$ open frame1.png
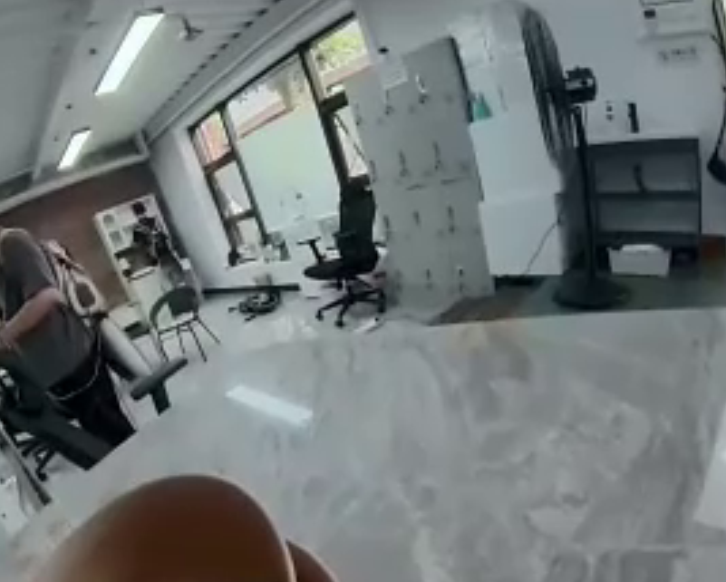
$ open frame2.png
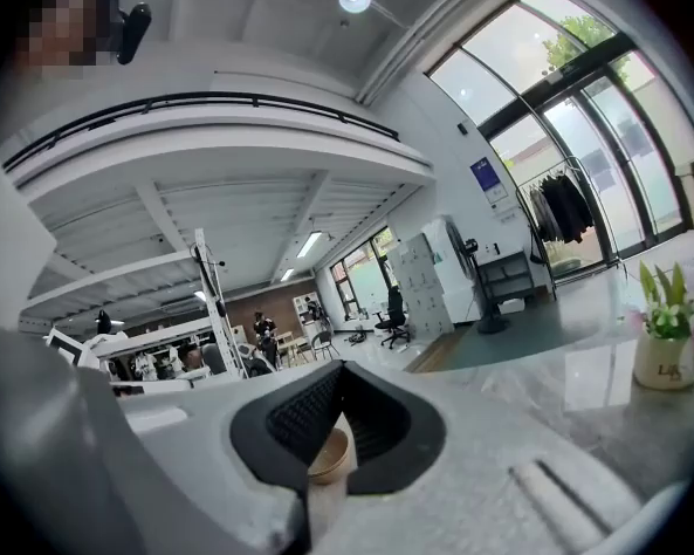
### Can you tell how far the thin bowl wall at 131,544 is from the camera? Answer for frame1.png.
11 centimeters

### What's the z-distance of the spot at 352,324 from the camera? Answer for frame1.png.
347 centimeters

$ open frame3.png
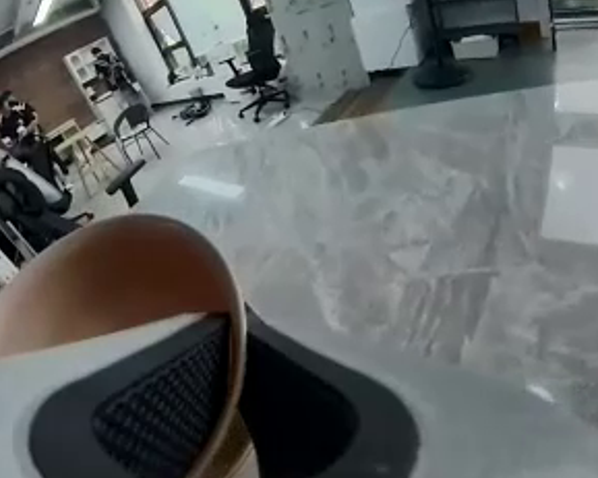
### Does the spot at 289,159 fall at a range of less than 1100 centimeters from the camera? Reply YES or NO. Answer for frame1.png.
YES

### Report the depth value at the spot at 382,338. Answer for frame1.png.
40 centimeters

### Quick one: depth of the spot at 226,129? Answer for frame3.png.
354 centimeters

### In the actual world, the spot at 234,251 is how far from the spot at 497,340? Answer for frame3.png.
20 centimeters

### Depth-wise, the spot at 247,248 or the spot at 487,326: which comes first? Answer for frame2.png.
the spot at 487,326

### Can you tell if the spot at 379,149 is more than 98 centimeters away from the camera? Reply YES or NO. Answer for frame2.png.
YES

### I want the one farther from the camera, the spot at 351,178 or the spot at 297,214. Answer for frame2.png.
the spot at 297,214

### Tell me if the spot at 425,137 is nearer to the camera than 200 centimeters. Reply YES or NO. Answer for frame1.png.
NO

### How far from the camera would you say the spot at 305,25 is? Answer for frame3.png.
258 centimeters

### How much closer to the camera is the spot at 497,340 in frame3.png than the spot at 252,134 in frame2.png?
99 centimeters

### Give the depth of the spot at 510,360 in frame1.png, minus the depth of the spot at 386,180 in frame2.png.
-261 centimeters

